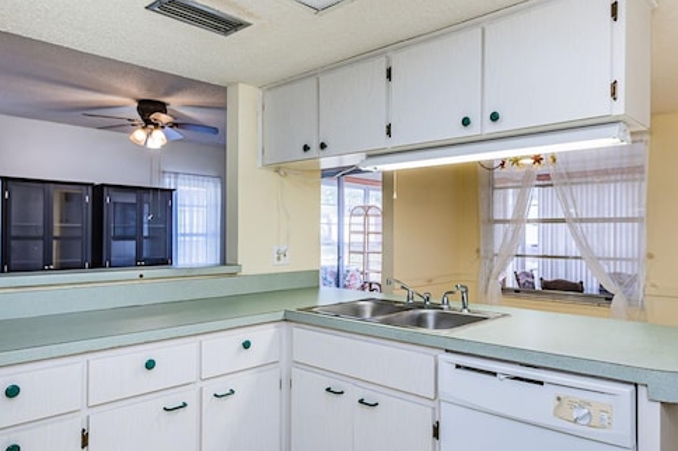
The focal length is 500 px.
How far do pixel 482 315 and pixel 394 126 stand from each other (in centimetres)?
93

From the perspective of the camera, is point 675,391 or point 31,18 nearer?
point 675,391

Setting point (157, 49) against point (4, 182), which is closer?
point (157, 49)

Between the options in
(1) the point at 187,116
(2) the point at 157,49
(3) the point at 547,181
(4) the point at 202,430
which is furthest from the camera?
(1) the point at 187,116

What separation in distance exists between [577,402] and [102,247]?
4915 millimetres

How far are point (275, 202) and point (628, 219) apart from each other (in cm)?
256

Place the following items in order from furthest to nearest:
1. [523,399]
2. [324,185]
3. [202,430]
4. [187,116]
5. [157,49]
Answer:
[324,185] > [187,116] > [157,49] > [202,430] > [523,399]

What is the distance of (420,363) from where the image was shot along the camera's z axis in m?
1.81

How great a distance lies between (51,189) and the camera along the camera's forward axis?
5013mm

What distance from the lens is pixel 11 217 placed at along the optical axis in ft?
15.7

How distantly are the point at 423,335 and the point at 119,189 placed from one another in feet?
14.7

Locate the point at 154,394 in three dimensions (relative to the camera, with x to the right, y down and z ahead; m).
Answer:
(-0.68, 0.63, 1.92)

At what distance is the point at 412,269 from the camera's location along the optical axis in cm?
440

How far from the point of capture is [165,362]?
6.40 feet

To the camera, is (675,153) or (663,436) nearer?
(663,436)

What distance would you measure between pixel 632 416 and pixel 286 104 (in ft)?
7.48

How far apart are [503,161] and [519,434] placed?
308 centimetres

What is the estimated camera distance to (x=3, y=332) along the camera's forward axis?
1.89 metres

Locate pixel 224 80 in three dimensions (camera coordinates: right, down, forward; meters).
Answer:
(-0.64, -0.82, 2.94)

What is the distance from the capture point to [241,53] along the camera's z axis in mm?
2499

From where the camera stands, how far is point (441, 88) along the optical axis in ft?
6.90

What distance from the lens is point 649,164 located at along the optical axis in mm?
3500

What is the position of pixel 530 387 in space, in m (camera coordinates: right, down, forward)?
(0.59, 0.50, 1.51)
